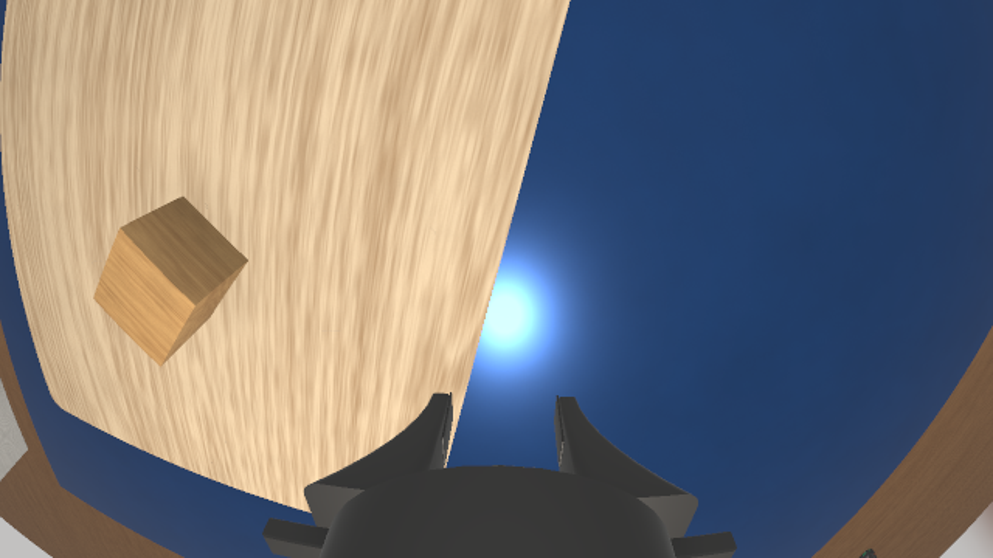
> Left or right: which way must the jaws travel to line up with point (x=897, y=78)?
Right!
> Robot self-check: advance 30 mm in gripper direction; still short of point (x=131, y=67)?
yes
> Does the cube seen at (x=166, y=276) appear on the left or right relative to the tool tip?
Left, no doubt.
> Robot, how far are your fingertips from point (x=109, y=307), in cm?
Around 18.5 cm, I'd say.
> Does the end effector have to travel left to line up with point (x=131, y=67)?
yes
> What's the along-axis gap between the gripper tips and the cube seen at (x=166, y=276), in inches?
1.1 in or so.
